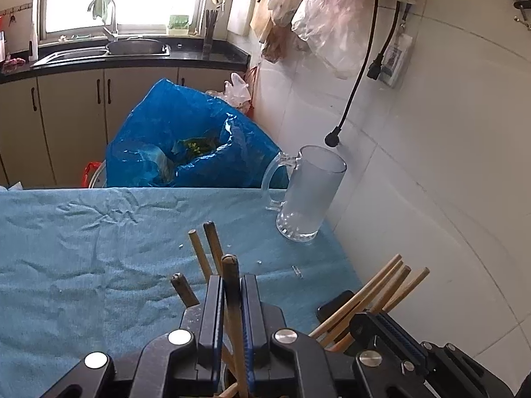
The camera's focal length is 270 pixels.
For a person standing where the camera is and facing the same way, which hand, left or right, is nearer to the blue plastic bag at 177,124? left
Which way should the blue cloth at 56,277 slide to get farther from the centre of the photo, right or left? left
